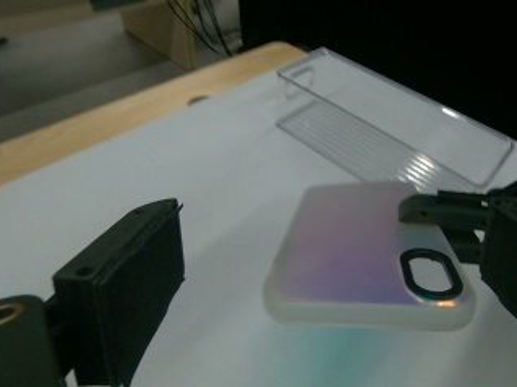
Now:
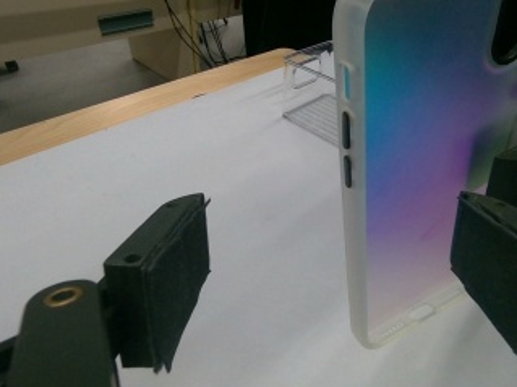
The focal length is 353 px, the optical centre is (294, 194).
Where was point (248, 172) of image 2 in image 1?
[244, 185]
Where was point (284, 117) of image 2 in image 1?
[277, 126]
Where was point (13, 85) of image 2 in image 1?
[3, 58]
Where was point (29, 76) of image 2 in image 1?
[19, 49]
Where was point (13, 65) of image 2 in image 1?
[1, 36]
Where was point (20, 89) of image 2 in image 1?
[10, 63]
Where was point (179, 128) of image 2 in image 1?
[178, 138]
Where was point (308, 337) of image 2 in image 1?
[295, 343]
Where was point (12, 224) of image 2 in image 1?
[33, 239]
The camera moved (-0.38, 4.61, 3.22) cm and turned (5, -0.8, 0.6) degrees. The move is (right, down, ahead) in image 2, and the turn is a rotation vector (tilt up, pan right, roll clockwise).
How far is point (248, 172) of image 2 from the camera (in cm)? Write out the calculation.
Same point in image 1: (244, 185)
Lens distortion: small
With the camera's turn undone = (244, 185) rotated by (-5, 0.8, -0.6) degrees = (249, 216)
Disparity in y = 216 − 172 = 44 px
Pixels from centre = 216 − 194 = 22 px
Depth = (focal length × move down − pixels from centre × move ahead) / disparity = (353 × 4.61 − 22 × 3.22) / 44 = (1627.33 − 70.84) / 44 = 1556.49 / 44 = 35.4 cm
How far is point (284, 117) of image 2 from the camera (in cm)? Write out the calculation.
Same point in image 1: (277, 126)
Lens distortion: small
With the camera's turn undone = (277, 126) rotated by (-5, 0.8, -0.6) degrees = (282, 158)
Disparity in y = 158 − 117 = 41 px
Pixels from centre = 158 − 194 = -36 px
Depth = (focal length × move down − pixels from centre × move ahead) / disparity = (353 × 4.61 − (-36) × 3.22) / 41 = (1627.33 − (-115.92)) / 41 = 1743.25 / 41 = 42.5 cm
